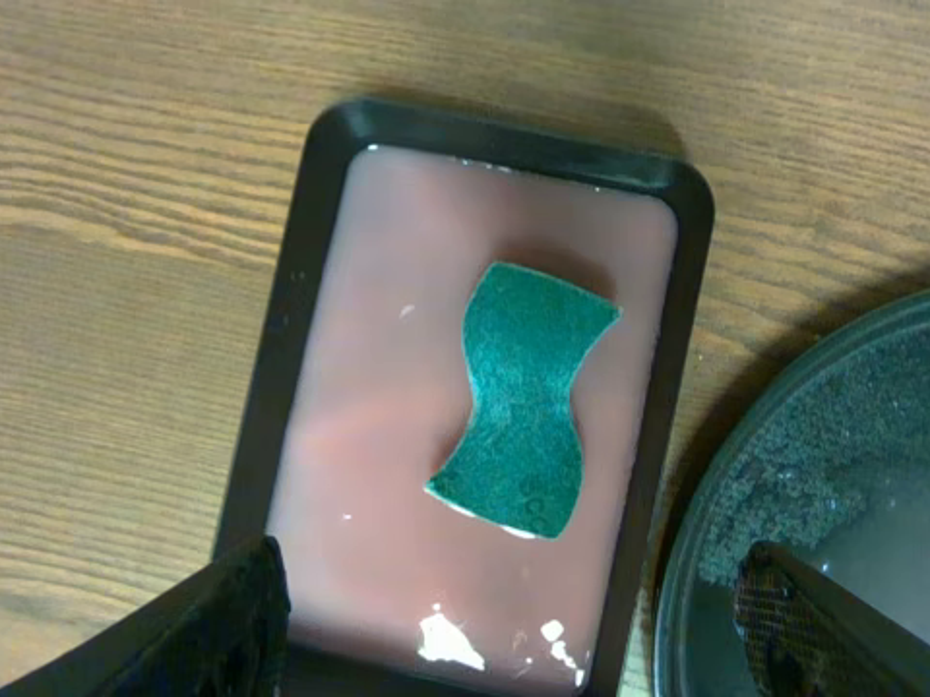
in gripper frame, up/down to the small tray located at [508, 657] in centimeters? A rough figure will do. Tell me briefly.
Shift 20cm down to line up.
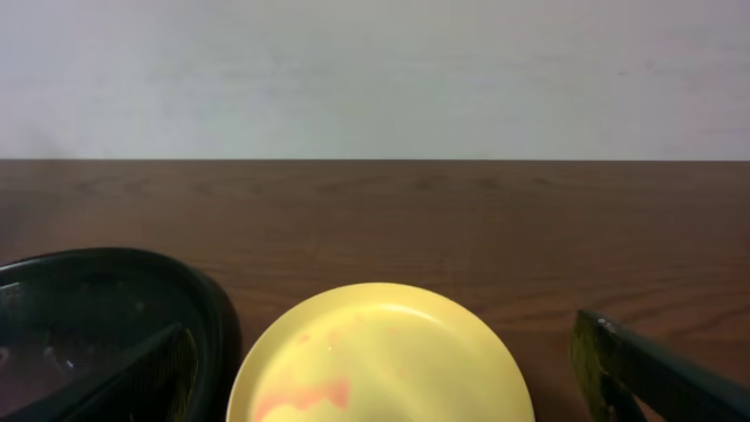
in gripper frame, up/down to the yellow plate located at [381, 356] in centimeters? A rough figure will do. Tell me briefly.
Shift 15cm down to line up.
